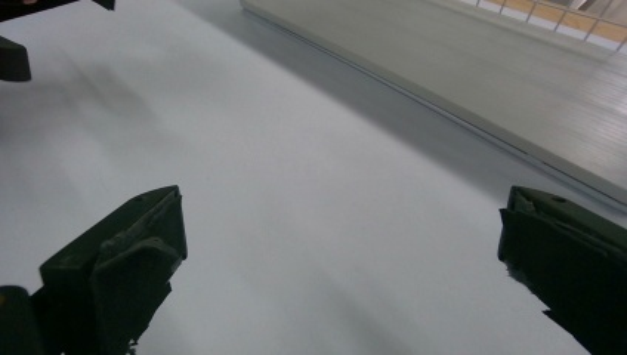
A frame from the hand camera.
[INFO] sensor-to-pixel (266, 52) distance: 31.8cm
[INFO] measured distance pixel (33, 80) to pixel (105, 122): 11.1cm
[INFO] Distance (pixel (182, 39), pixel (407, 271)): 32.1cm
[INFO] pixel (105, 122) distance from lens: 26.2cm
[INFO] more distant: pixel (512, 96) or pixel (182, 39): pixel (182, 39)
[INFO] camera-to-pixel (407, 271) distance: 17.6cm
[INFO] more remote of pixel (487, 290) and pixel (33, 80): pixel (33, 80)
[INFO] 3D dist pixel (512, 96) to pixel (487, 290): 15.1cm
